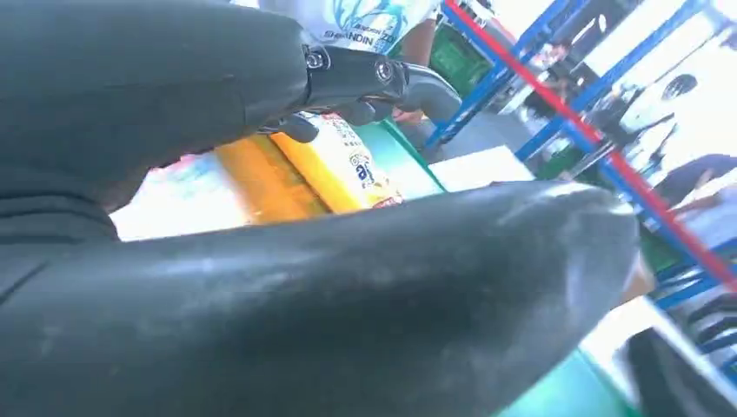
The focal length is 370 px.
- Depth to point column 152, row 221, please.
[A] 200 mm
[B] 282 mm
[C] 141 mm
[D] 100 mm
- B
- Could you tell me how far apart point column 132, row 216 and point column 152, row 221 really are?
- 14 mm
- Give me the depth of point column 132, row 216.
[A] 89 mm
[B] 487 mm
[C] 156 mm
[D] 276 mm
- D
